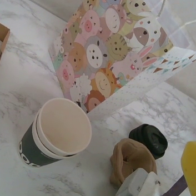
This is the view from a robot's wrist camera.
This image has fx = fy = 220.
distance left right from fingers to the cartoon-animal paper bag at (116, 56) (inches)? Round it. Number only. Use signs: + is right. Answer: +3
How far forward must the end effector still travel before its fingertips draw even with the cartoon-animal paper bag at (116, 56) (inches)? Round it. Number only. Answer: 12
